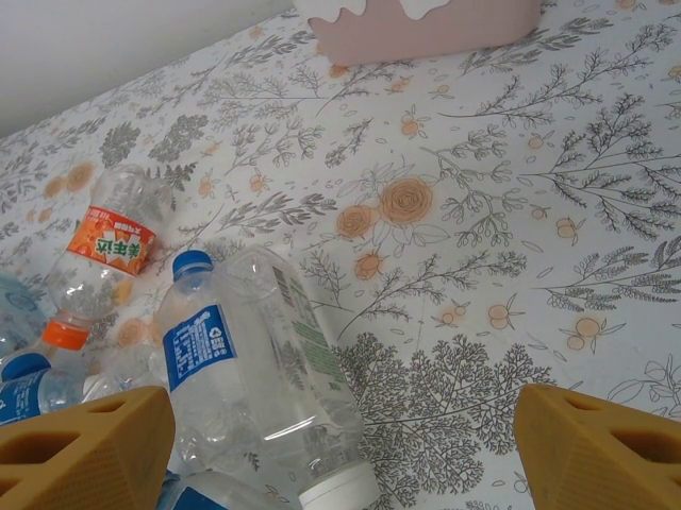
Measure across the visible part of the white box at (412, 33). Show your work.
Actual size ~ 16.8 cm
Opposite edges: (314, 33), (528, 33)
Apparent size = 528 - 314 = 214 px
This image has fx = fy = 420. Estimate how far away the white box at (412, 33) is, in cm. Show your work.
Depth = focal length * actual size / apparent size = 420 * 16.8 / 214 = 33.0 cm
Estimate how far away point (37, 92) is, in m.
0.578
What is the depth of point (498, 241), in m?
0.270
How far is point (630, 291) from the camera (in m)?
0.232
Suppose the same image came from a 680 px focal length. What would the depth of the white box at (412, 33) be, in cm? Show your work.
Depth = focal length * actual size / apparent size = 680 * 16.8 / 214 = 53.4 cm
